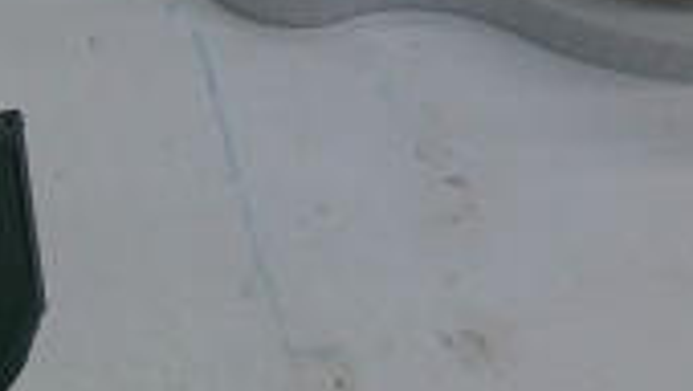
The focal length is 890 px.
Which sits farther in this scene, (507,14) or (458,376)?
(507,14)

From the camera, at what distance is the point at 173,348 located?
0.200 meters

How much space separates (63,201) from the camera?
0.226 meters

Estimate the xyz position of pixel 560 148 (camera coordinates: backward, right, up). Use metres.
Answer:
(-0.267, 0.065, 0.014)

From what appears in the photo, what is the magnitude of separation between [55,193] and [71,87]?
44 millimetres

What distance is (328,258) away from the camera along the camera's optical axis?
22.4 cm

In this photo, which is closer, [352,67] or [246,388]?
[246,388]

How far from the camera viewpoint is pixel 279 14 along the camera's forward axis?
0.294 m

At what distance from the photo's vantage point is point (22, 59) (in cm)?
26.4

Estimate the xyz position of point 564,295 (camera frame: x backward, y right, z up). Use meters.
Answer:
(-0.226, 0.055, -0.025)

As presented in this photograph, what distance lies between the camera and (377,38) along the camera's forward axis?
29.8 cm

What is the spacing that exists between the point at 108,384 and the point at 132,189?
0.058 metres

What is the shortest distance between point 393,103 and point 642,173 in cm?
7.8

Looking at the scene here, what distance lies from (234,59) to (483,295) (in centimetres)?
11.2

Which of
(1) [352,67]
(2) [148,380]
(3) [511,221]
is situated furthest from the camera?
(1) [352,67]

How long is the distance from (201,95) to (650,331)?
140 mm

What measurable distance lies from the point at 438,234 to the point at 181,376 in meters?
0.077

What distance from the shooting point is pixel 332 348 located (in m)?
0.205

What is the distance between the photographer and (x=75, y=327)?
0.200m

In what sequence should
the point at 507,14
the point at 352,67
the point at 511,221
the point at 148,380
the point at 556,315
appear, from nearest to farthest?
the point at 148,380
the point at 556,315
the point at 511,221
the point at 352,67
the point at 507,14

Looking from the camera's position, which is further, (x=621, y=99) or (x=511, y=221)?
(x=621, y=99)

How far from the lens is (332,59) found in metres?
0.285

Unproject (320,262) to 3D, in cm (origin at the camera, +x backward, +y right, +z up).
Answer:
(-22.3, -0.6, -1.6)
